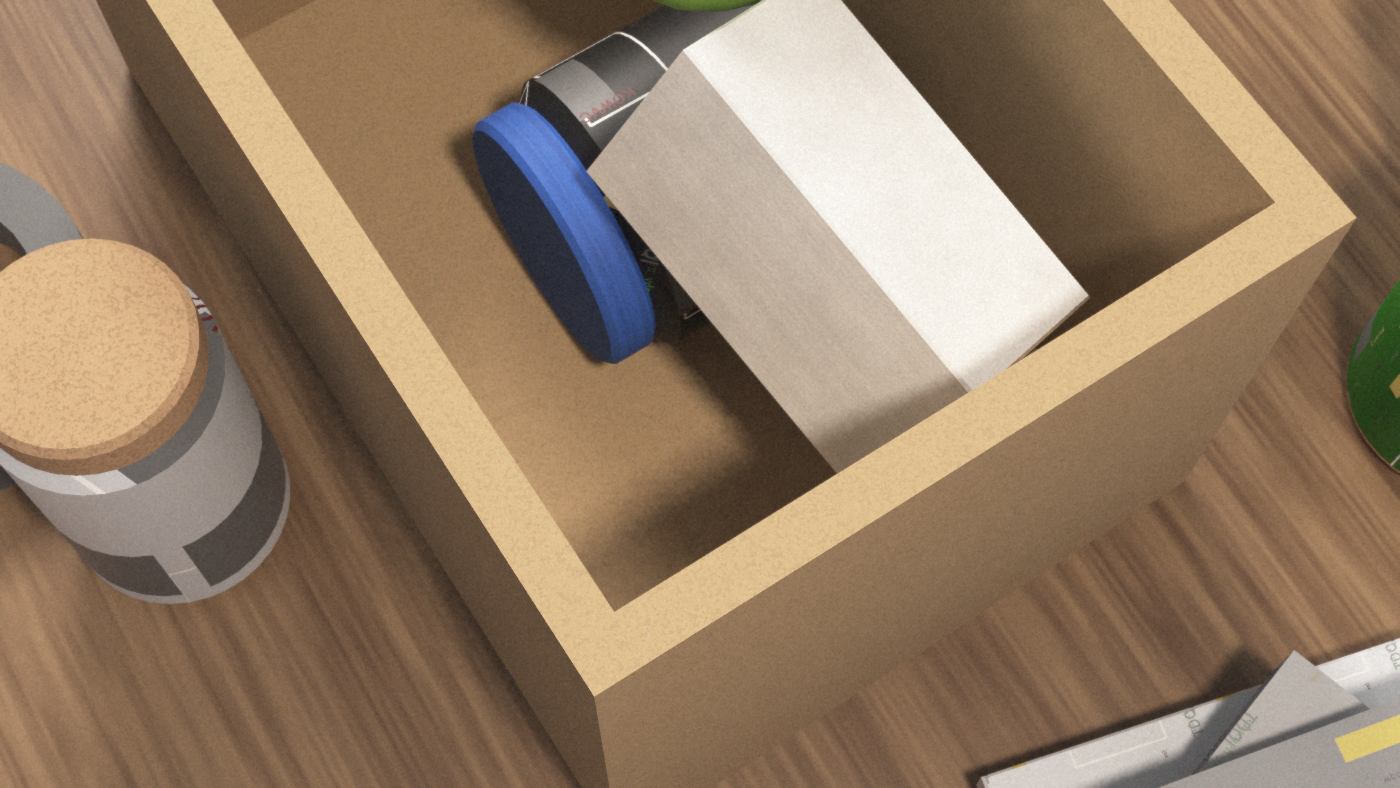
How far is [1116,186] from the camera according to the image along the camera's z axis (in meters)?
0.52

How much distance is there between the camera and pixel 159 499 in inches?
20.47

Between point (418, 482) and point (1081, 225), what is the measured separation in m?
0.19

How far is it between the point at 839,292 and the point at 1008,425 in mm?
70

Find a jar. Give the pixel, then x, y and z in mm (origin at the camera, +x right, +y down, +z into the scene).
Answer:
(134,423), at (-135, 7, 491)

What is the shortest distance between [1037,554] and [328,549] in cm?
20.6

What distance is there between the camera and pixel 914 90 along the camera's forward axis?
51.0cm

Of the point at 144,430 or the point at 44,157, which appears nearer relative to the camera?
the point at 144,430

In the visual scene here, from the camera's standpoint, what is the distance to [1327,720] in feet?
1.77

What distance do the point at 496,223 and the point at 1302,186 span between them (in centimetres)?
27.0

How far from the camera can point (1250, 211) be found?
47.0 centimetres

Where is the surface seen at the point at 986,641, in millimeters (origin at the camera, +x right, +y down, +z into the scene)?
(83, 72, 595)

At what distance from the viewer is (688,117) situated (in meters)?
0.49

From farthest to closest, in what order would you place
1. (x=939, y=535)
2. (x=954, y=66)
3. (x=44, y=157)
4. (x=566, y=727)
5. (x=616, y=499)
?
(x=44, y=157) → (x=616, y=499) → (x=954, y=66) → (x=566, y=727) → (x=939, y=535)

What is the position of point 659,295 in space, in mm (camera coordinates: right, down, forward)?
(-11, -27, 569)

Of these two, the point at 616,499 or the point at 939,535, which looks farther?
the point at 616,499

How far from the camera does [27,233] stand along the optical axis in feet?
2.02

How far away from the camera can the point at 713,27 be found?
571 millimetres
